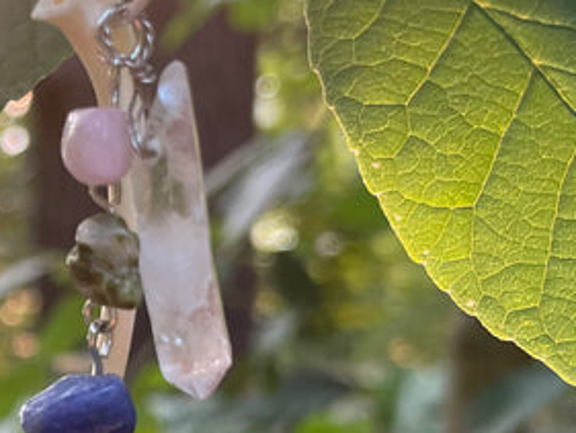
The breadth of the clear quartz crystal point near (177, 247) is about 7 millimeters.
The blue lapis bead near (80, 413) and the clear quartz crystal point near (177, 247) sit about 22 millimeters from each other.
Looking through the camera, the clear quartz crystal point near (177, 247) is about 163 millimeters away.
